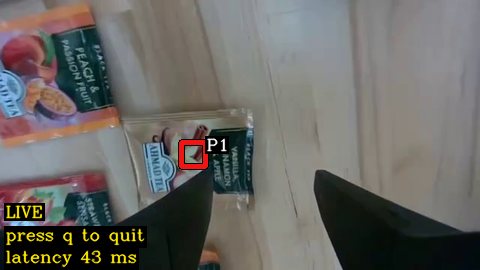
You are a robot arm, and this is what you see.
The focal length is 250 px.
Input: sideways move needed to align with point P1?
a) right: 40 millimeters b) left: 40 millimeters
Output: b
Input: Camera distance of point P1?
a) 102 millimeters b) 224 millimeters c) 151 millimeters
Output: c
